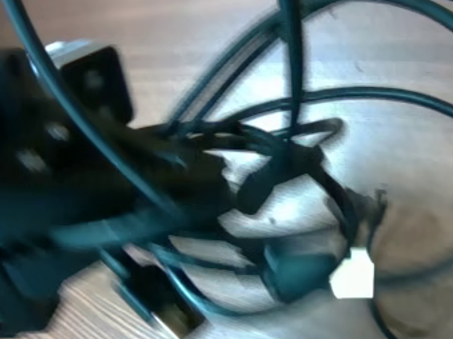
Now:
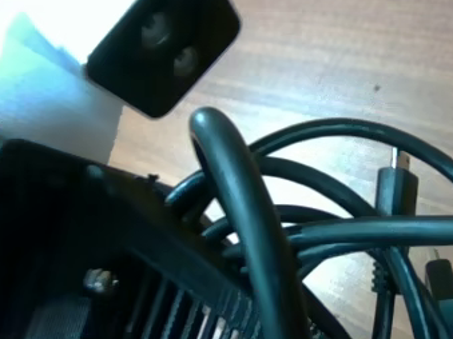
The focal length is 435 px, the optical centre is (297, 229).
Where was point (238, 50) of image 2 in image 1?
[187, 12]
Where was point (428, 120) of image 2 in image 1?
[391, 34]
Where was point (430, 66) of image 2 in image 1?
out of view
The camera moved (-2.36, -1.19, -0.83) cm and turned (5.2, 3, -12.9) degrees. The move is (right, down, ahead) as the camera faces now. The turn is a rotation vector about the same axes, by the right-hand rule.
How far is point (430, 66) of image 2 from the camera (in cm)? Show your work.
Same point in image 1: out of view, so can't triangulate
Estimated depth ≈ 35.9 cm
